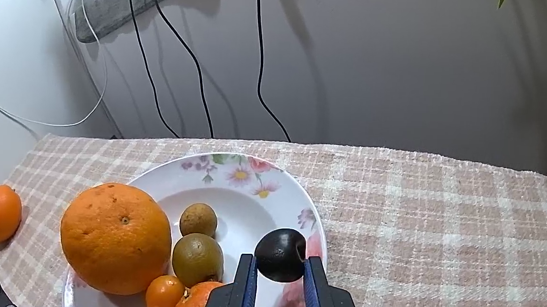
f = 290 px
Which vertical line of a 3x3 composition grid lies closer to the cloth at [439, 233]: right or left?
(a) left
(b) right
b
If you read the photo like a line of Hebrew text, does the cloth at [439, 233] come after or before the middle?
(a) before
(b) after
a
